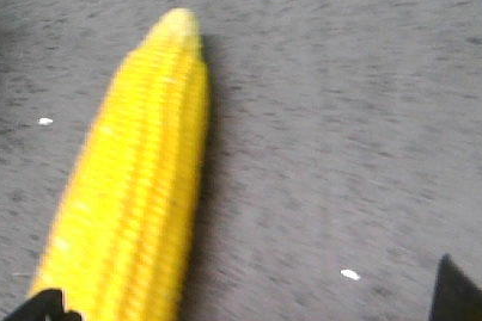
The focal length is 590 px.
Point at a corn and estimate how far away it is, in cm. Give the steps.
Location: (115, 255)
Opposite edges: (59, 209), (191, 233)
Size in pixels = √((191 - 59)² + (233 - 209)²) = 134 px
Physical size ≈ 5.0 cm
Distance = focal length · physical size / size in pixels = 590 · 5.0 / 134 = 22.0 cm
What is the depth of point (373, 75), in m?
0.284
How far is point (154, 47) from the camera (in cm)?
25.8
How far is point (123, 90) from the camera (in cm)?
24.3
